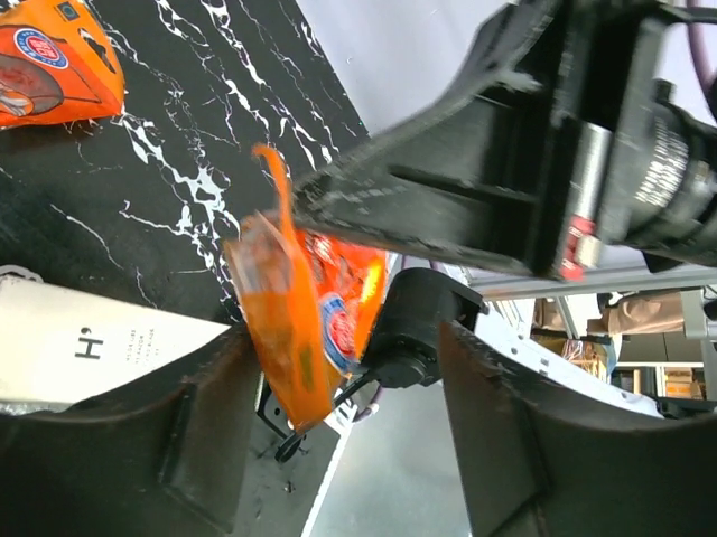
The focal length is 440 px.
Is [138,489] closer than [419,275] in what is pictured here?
Yes

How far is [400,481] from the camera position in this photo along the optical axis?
502 mm

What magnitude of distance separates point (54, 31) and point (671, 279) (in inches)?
27.26

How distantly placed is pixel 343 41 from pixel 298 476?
469 millimetres

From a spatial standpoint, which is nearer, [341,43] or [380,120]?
[341,43]

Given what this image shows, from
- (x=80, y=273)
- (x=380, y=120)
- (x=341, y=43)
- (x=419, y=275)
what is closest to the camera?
(x=80, y=273)

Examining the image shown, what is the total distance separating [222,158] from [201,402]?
30.6cm

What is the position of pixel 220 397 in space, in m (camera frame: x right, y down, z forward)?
(-0.032, 0.028, 0.098)

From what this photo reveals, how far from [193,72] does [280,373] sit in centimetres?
31.3

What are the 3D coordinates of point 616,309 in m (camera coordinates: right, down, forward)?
(0.768, 0.110, 1.297)

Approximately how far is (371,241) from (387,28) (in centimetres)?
45.9

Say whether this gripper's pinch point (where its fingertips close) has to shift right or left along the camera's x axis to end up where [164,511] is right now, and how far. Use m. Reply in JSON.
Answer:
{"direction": "left", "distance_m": 0.030}

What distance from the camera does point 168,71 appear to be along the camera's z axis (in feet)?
1.06

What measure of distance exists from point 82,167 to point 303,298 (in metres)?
0.24

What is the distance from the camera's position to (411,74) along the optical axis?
533 millimetres

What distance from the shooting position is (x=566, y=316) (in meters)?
1.29

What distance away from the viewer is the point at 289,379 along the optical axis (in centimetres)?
11.3

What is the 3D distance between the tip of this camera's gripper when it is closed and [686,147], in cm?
13.4

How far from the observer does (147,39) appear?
0.31 metres

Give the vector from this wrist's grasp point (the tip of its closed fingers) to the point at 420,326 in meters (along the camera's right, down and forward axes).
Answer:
(0.046, 0.019, 0.167)

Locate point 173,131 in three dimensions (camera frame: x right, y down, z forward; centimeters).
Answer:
(-13.9, -10.5, 32.2)

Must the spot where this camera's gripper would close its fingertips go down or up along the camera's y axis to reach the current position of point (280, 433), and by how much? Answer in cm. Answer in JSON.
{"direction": "down", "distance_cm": 11.5}

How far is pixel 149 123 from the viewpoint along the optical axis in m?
0.31

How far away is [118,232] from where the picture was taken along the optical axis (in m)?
0.28

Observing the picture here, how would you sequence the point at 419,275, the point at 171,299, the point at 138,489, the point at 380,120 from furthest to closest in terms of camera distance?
1. the point at 380,120
2. the point at 419,275
3. the point at 171,299
4. the point at 138,489

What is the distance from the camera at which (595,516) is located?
0.06m
